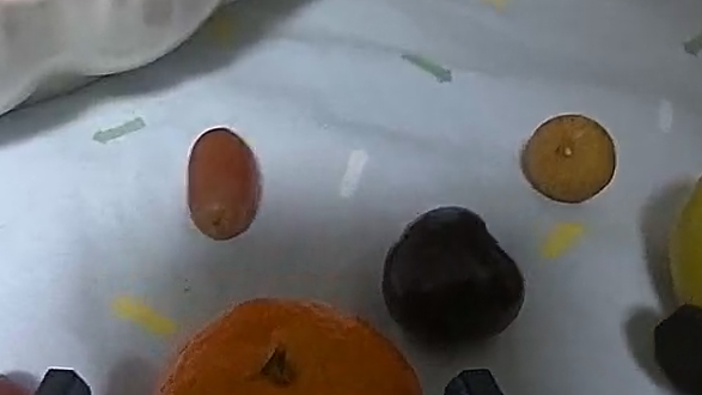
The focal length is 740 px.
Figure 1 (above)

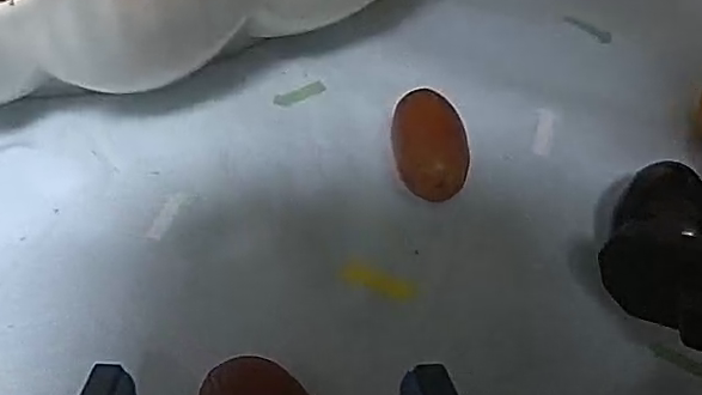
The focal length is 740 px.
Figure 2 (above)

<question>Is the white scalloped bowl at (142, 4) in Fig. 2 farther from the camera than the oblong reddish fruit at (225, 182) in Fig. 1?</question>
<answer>no</answer>
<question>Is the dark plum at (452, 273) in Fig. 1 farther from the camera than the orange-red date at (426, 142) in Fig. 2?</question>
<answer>no</answer>
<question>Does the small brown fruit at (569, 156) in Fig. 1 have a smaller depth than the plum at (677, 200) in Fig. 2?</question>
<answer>no</answer>
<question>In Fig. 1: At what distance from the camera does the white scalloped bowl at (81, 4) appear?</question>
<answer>about 6.0 inches</answer>
